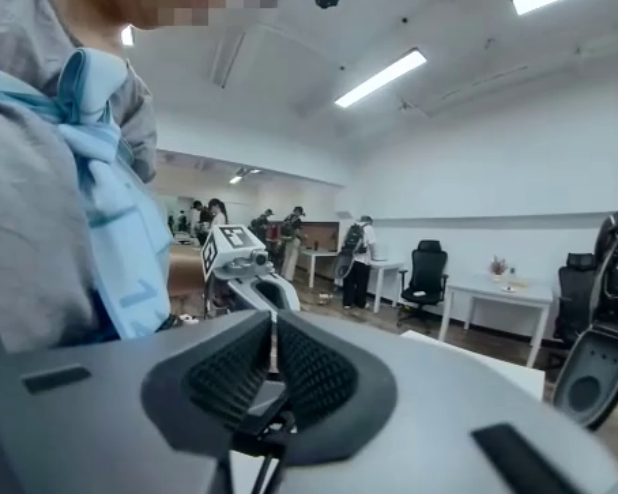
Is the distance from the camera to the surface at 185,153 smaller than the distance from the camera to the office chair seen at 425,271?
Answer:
yes
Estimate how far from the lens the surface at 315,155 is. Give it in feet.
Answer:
about 11.2 ft
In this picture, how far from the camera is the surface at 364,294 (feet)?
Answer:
about 10.7 ft
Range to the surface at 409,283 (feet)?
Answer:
about 10.4 ft
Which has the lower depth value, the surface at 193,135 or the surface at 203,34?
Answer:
the surface at 203,34
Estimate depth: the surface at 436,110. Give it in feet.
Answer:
about 8.1 ft
